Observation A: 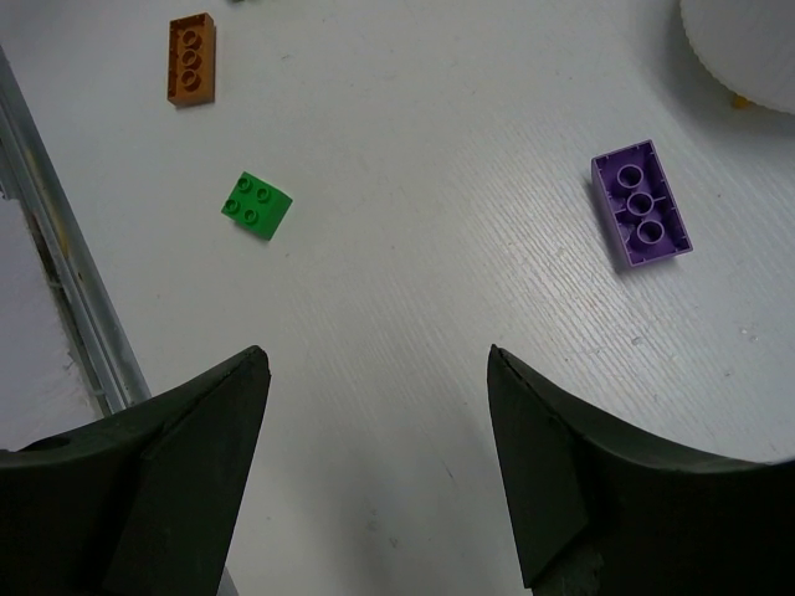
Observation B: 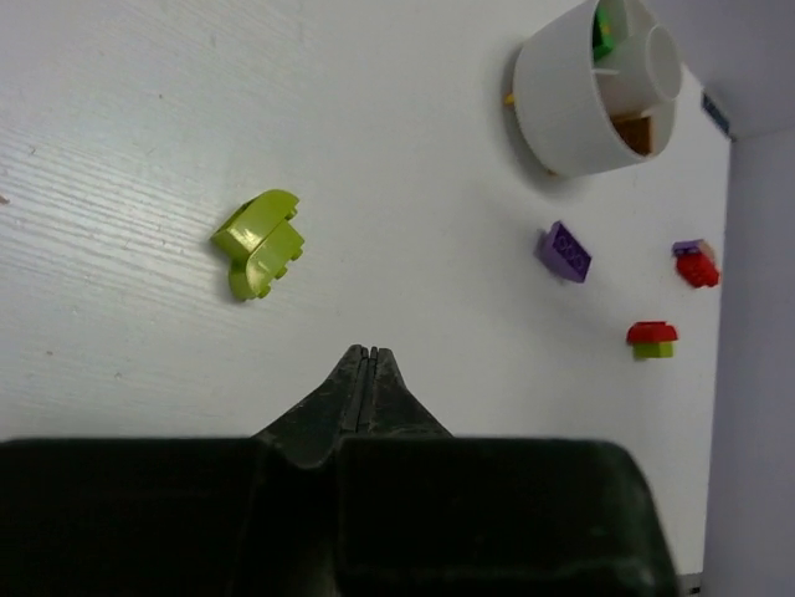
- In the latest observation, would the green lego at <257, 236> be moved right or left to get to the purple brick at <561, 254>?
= right
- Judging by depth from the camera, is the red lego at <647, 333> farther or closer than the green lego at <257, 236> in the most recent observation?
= farther
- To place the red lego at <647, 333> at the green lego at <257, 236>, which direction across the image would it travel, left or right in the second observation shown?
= left
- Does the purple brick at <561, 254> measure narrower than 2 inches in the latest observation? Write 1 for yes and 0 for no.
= 1
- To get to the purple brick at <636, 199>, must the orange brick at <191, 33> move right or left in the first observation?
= right
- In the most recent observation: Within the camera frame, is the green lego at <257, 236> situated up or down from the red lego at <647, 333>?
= up
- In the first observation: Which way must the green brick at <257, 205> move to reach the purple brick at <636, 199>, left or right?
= right
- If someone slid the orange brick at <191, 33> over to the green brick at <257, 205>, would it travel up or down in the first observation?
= down
